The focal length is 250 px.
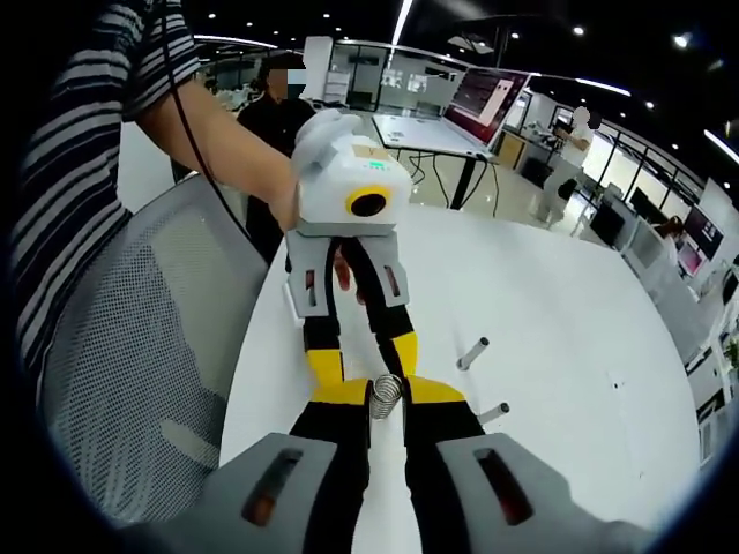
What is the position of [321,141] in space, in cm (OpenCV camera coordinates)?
(-3.5, -8.0, 13.1)

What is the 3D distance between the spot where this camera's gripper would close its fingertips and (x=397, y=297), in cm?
7.3

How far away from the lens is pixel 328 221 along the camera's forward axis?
6.04 inches

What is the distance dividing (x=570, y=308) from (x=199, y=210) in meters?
0.63

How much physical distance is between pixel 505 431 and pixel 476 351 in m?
0.11

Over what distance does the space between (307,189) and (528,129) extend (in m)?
5.77

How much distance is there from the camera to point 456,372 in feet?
0.86

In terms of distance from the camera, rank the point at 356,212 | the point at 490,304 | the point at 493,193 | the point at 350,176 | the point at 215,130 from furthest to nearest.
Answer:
the point at 493,193, the point at 490,304, the point at 215,130, the point at 356,212, the point at 350,176

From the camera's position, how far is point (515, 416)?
0.22 m

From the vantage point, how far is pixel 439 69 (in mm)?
3712

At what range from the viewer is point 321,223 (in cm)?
15.4

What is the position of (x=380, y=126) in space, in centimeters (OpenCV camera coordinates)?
(0.5, -38.2, 55.7)

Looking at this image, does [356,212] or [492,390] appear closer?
[356,212]

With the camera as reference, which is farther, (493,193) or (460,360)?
(493,193)

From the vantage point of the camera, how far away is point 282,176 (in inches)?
7.71

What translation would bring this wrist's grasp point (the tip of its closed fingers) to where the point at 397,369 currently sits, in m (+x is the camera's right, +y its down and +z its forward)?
(0.010, 0.008, 0.040)

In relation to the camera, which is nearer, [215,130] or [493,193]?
[215,130]

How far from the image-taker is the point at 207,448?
161 millimetres

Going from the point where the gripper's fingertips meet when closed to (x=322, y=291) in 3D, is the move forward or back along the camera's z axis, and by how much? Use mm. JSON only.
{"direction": "forward", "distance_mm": 37}

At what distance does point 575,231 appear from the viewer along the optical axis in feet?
9.20

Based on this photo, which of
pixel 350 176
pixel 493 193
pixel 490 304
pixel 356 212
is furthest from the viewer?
pixel 493 193

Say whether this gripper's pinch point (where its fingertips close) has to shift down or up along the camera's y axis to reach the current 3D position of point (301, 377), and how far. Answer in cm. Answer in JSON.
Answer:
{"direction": "down", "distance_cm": 4.9}

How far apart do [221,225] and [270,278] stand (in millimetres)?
106

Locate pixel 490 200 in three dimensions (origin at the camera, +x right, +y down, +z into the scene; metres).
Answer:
(1.388, -0.906, 2.735)

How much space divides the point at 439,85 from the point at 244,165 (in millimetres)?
5553

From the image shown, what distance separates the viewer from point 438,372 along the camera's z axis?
0.26 m

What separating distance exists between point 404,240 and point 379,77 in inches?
212.64
